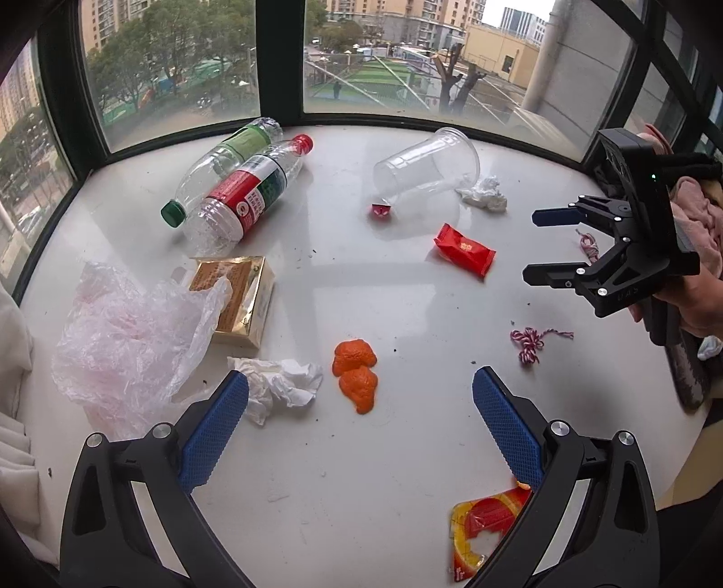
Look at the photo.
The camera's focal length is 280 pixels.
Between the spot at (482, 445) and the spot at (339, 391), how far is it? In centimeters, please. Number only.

13.6

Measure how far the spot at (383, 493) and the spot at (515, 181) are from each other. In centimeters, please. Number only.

52.5

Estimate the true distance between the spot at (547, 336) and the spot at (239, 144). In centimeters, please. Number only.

45.2

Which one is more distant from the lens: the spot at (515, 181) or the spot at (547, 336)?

spot at (515, 181)

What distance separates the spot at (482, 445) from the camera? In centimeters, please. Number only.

19.8

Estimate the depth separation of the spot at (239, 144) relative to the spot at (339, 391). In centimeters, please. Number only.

9.1

